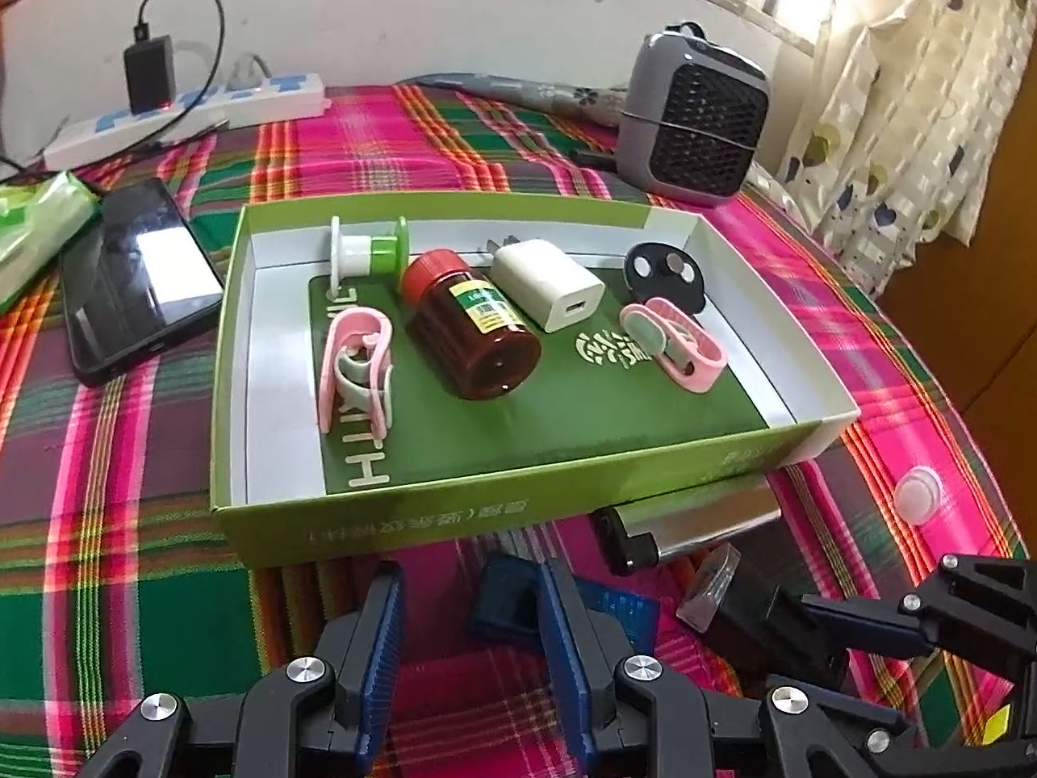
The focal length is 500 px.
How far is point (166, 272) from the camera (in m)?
0.186
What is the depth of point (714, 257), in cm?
23.6
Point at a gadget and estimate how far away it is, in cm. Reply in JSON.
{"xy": [742, 616], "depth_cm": 12.5}
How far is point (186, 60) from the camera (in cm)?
33.2
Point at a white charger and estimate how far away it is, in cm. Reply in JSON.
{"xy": [549, 285], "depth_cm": 19.2}
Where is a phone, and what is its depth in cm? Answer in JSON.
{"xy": [139, 285], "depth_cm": 17.9}
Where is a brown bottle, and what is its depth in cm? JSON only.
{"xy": [470, 333], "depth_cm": 15.6}
